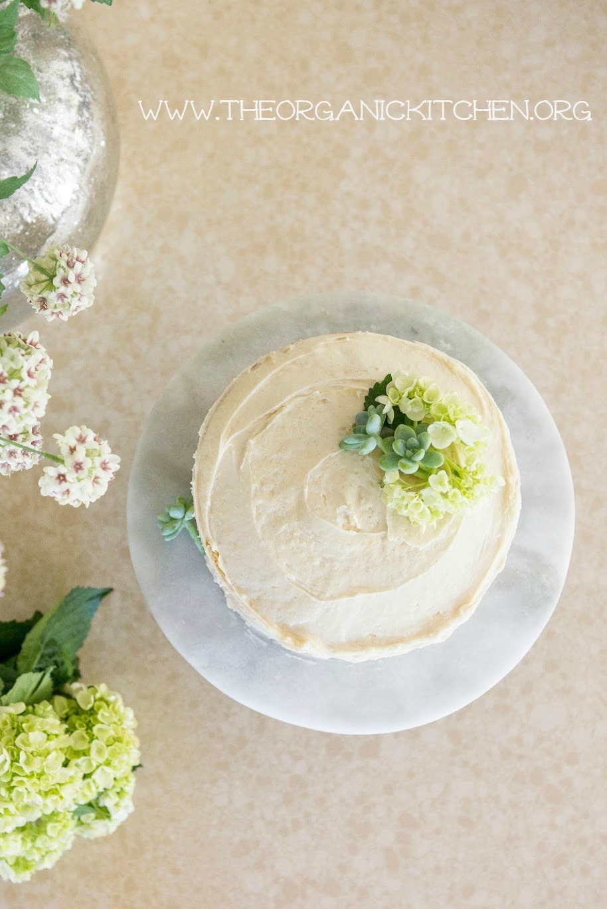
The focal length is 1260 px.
Relative to the camera, the round cake at 356,495 sits at a depth of 77.5 cm.
The camera sees the green leaf at 61,628 at a depth of 92.6 cm.
The marble cake stand at 336,678 sits 86.5 cm from the camera.
The range from the camera to the spot at pixel 157,426 is 87.9 cm.
